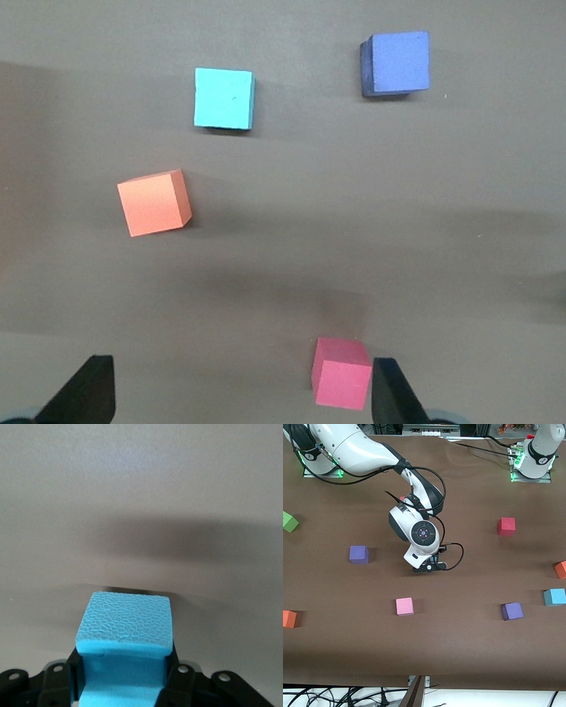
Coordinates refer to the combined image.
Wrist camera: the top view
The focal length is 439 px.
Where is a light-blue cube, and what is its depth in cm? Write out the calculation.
Position in the image: (223, 98)
Endpoints: (223, 128), (225, 69)
Apparent size = sqrt((225 - 223)**2 + (128 - 69)**2) = 59 px
Physical size ~ 6.1 cm
Depth = focal length * physical size / apparent size = 439 * 6.1 / 59 = 45.4 cm
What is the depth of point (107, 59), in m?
0.50
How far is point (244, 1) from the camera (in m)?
0.49
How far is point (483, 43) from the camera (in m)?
0.51
